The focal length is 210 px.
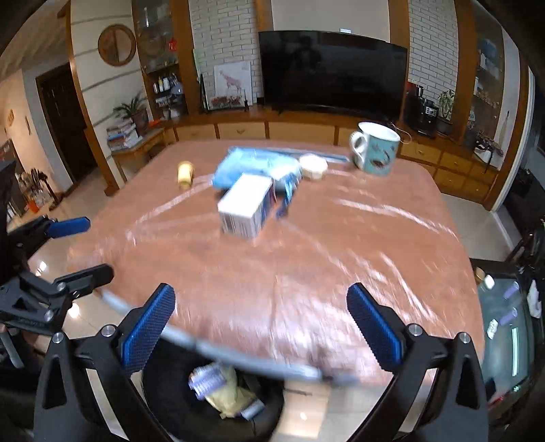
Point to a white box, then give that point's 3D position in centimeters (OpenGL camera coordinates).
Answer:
(246, 203), at (-2.0, 3.1, -25.6)

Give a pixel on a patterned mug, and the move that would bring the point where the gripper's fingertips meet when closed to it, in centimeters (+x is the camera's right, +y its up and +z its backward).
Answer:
(374, 147), offset (20.5, 18.6, -19.6)

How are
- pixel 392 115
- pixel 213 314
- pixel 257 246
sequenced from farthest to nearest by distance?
1. pixel 392 115
2. pixel 257 246
3. pixel 213 314

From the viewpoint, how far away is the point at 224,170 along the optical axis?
30.7 centimetres

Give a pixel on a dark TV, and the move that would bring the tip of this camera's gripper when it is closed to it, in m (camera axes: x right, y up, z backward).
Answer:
(332, 71), offset (0.567, 1.331, -1.157)

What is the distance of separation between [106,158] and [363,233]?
216.0cm

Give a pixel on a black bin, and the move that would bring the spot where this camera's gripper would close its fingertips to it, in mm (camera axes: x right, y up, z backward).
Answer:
[163,390], offset (-181, -258, -133)

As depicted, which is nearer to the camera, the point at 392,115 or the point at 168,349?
the point at 168,349

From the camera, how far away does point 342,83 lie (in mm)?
1342

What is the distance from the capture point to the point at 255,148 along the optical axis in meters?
0.465

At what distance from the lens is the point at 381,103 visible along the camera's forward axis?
1355 millimetres

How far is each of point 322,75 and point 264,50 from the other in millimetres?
523

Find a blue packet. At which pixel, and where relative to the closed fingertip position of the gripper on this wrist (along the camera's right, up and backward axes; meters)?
[252, 163], offset (-0.017, 0.135, -0.176)

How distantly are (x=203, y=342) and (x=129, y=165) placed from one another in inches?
85.32

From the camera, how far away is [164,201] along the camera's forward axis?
1.156 feet

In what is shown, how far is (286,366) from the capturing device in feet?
0.496

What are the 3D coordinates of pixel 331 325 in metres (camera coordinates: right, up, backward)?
(0.069, -0.097, -0.188)

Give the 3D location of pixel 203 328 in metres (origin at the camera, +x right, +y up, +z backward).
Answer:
(-0.062, -0.104, -0.194)

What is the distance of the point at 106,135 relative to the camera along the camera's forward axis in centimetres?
141.2

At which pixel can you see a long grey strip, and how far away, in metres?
(238, 356), 0.159 metres

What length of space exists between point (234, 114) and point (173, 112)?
83.1 cm

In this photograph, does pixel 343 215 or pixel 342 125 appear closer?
pixel 343 215

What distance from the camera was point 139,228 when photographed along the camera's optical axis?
12.05 inches
